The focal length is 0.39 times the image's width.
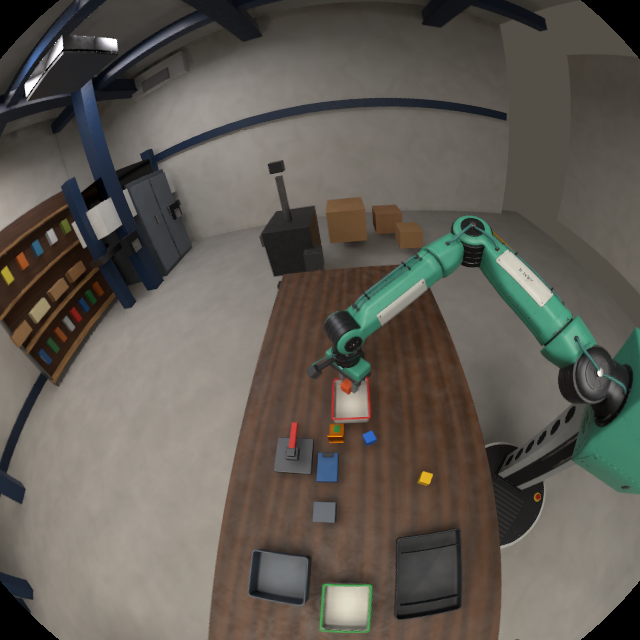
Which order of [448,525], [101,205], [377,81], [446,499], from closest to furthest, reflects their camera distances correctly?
1. [448,525]
2. [446,499]
3. [101,205]
4. [377,81]

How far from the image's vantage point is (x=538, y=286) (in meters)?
0.348

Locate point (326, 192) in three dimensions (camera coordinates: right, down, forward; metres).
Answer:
(0.113, -2.212, 3.932)

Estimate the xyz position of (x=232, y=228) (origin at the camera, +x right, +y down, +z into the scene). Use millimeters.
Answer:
(-1721, -1800, 4465)

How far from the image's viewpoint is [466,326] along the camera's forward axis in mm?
1899

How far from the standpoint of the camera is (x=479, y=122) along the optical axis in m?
2.649

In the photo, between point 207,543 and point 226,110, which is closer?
point 207,543

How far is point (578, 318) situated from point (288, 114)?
428.7 centimetres

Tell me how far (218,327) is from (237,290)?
621mm

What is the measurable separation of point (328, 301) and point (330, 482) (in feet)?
2.331

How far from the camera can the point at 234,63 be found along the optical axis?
2272 millimetres

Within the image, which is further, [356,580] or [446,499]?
[446,499]

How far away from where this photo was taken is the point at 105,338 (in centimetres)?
262.8

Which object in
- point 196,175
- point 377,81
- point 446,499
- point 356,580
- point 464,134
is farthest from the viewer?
point 196,175

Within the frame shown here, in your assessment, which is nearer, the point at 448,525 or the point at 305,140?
the point at 448,525

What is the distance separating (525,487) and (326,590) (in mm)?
1031

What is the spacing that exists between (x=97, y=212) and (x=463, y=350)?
171.02 inches

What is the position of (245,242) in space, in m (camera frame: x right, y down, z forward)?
(-1.252, -1.302, 3.919)

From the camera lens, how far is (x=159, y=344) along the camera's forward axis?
7.663 feet

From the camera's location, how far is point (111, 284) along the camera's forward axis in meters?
2.771

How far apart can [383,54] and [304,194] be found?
113.76 inches

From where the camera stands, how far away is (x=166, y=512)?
107.9cm

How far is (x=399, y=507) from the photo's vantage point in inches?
17.81
